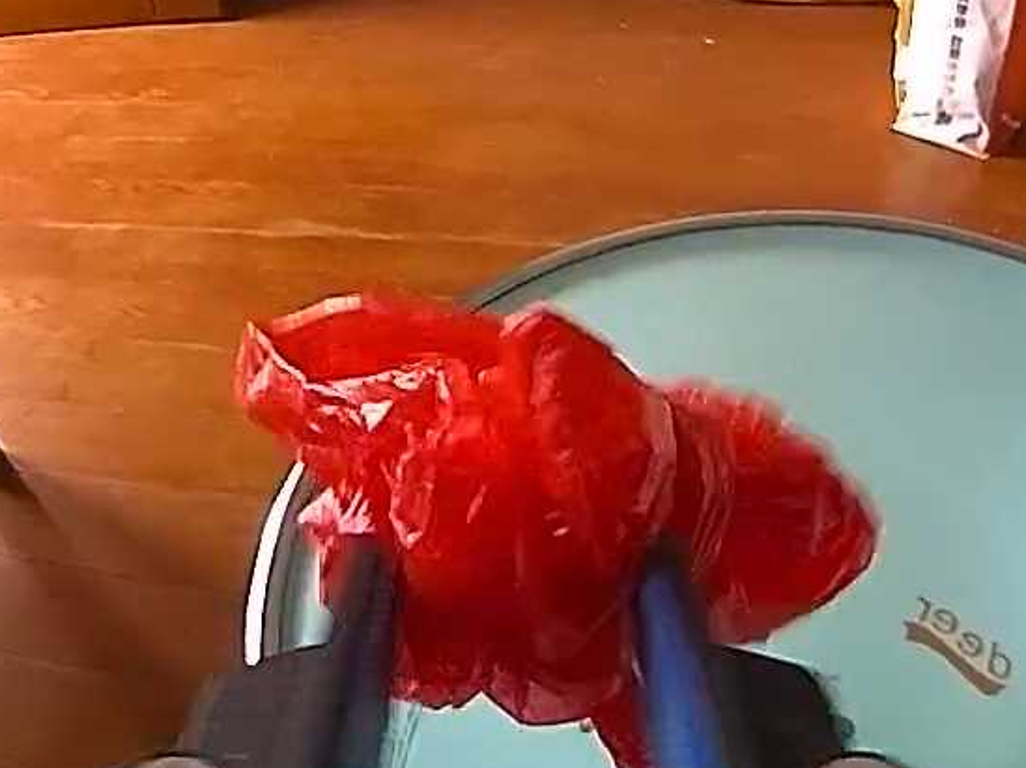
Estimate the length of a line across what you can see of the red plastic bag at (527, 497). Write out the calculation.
Actual span ~ 4.3 cm
Opposite edges: (410, 698), (612, 353)
Apparent span = sqrt((612 - 410)**2 + (698 - 353)**2) = 400 px
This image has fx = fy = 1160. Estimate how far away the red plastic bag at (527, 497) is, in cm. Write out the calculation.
Depth = focal length * actual span / apparent span = 1160 * 4.3 / 400 = 12.5 cm
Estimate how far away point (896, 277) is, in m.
0.273
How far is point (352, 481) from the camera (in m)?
0.121
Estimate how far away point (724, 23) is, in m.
1.666
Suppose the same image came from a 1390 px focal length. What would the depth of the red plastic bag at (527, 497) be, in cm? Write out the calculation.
Depth = focal length * actual span / apparent span = 1390 * 4.3 / 400 = 14.9 cm
